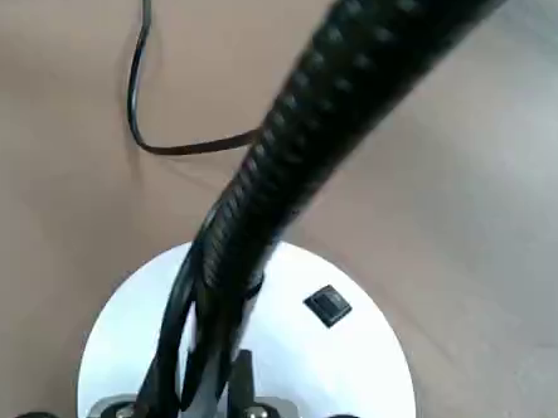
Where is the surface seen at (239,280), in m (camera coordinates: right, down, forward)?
(-0.006, 0.011, 0.077)

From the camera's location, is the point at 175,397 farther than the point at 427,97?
No

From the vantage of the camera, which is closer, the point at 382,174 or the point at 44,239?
the point at 44,239

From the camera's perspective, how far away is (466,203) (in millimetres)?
305

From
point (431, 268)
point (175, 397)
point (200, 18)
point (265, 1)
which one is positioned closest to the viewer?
point (175, 397)

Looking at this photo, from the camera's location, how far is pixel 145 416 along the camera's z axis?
10.9 cm

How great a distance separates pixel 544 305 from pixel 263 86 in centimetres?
21.0

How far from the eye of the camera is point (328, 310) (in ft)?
0.749

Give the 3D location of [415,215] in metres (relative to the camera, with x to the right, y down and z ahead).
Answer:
(0.078, 0.004, 0.289)

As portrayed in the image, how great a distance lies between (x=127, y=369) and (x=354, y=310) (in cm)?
10.5

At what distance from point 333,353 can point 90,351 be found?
10.3 cm

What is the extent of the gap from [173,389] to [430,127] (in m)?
0.275

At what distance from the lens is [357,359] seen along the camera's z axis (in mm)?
216

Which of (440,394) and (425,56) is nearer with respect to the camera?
(425,56)

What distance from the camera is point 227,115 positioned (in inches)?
12.02

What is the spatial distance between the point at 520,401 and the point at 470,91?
9.04 inches

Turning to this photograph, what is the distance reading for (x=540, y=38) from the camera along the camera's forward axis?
17.62 inches

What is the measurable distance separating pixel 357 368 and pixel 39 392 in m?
0.133

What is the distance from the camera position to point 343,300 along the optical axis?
0.233 metres

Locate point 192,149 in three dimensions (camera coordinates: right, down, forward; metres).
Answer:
(-0.051, -0.035, 0.282)

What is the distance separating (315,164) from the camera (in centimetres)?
5.4

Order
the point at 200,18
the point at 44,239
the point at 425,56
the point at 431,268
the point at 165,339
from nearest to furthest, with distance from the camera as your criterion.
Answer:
the point at 425,56 < the point at 165,339 < the point at 44,239 < the point at 431,268 < the point at 200,18

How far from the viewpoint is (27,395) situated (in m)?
0.184
